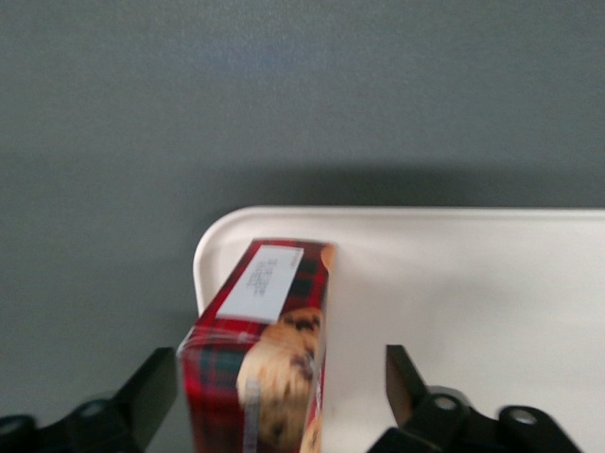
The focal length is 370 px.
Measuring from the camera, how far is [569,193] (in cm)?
17.1

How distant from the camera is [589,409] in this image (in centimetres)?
20.3

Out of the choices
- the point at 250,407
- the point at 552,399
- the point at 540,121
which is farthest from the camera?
the point at 552,399

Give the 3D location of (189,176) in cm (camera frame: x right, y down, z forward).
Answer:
(-5.7, -2.7, 18.2)

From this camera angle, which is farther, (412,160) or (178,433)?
(178,433)

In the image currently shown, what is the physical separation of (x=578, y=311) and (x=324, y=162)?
0.493 feet

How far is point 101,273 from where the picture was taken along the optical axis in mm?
202

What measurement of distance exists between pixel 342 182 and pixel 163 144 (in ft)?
0.29

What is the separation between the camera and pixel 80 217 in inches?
7.57

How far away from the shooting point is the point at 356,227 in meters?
0.18

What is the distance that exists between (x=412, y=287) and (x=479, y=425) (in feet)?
0.30

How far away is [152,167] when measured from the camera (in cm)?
18.1

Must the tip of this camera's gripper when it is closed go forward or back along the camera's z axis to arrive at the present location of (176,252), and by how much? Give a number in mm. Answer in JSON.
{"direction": "forward", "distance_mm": 31}

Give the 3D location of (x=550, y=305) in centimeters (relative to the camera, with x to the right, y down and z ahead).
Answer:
(12.6, 3.8, 18.7)

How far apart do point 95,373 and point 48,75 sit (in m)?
0.17

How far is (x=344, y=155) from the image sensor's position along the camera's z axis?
173mm

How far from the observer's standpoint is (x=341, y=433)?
0.22 meters

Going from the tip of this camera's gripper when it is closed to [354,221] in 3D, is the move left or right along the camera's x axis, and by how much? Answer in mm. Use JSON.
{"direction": "right", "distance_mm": 37}

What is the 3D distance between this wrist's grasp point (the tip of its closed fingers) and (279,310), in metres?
0.04

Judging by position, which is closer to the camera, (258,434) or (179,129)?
(258,434)

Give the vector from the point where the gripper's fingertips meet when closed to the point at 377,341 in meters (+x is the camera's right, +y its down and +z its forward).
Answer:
(0.052, 0.008, 0.036)

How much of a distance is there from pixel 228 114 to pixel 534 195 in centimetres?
14.9

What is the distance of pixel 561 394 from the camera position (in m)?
0.20

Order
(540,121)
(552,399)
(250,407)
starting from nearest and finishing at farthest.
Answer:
(250,407), (540,121), (552,399)

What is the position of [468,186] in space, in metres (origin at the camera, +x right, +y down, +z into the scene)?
(0.077, -0.021, 0.173)

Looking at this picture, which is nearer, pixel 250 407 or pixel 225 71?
pixel 250 407

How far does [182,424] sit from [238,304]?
0.493 feet
